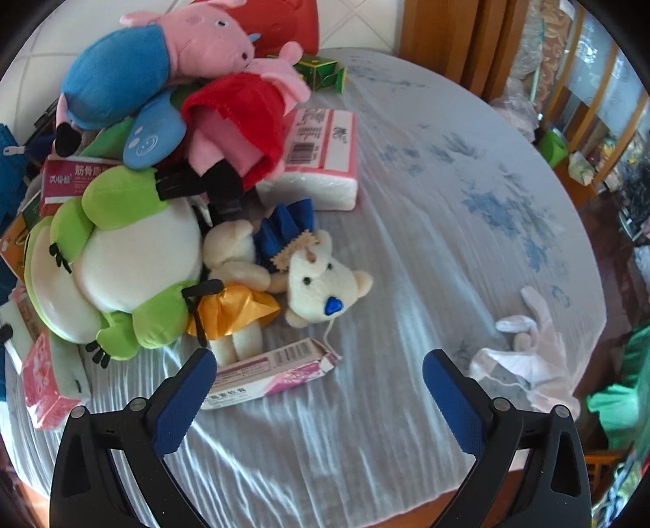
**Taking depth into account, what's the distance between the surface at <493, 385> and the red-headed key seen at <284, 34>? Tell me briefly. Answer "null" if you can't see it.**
null

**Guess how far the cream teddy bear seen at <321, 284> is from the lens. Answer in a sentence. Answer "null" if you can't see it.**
The estimated depth of the cream teddy bear seen at <321, 284> from the camera is 15.9 cm.

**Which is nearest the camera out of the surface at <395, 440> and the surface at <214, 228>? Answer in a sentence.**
The nearer to the camera, of the surface at <395, 440> and the surface at <214, 228>, is the surface at <395, 440>.

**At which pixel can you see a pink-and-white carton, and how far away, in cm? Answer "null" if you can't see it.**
<272, 376>, 14.7 cm

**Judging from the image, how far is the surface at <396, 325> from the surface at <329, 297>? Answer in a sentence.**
Measured in 3D, the distance from the surface at <396, 325> to the surface at <329, 297> is 6.1 cm.

